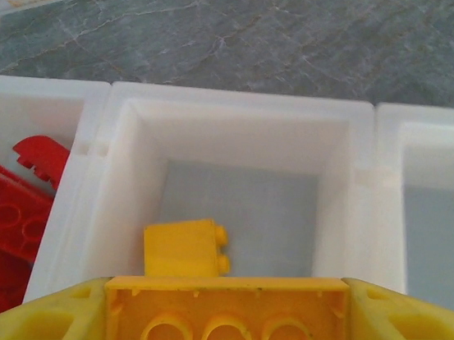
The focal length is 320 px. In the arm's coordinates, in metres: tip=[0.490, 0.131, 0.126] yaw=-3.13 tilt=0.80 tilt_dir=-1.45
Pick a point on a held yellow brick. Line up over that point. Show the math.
Held yellow brick: at (227, 330)
Where the gripper would land: (232, 296)
Gap right in the picture ≈ 0.000 m
Gap up in the picture ≈ -0.008 m
Picture right, in the arm's axes = (cos(yaw), sin(yaw)) = (cos(-3.13), sin(-3.13)) = (-1.000, -0.012)
Picture up, in the arm's axes = (-sin(yaw), cos(yaw)) = (0.012, -1.000)
Move = gap right × picture right + gap up × picture up = 0.000 × (-1.000, -0.012) + (-0.008) × (0.012, -1.000) = (0.000, 0.008) m
Target = tip + move = (0.490, 0.131) + (0.000, 0.008) = (0.490, 0.139) m
Length of the move = √(0.000² + 0.008²) = 0.008 m
Lined up before moving (within 0.02 m)? 0.008 < 0.02, so yes
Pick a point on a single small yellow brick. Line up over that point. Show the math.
Single small yellow brick: at (185, 249)
Where the gripper would land: (232, 296)
Gap right in the picture ≈ -0.033 m
Gap up in the picture ≈ 0.022 m
Picture right, in the arm's axes = (cos(yaw), sin(yaw)) = (cos(-3.13), sin(-3.13)) = (-1.000, -0.012)
Picture up, in the arm's axes = (-sin(yaw), cos(yaw)) = (0.012, -1.000)
Move = gap right × picture right + gap up × picture up = -0.033 × (-1.000, -0.012) + 0.022 × (0.012, -1.000) = (0.033, -0.022) m
Target = tip + move = (0.490, 0.131) + (0.033, -0.022) = (0.523, 0.109) m
Length of the move = √(0.033² + (-0.022)²) = 0.040 m
Lined up before moving (within 0.02 m)? 0.040 ≥ 0.02, so no
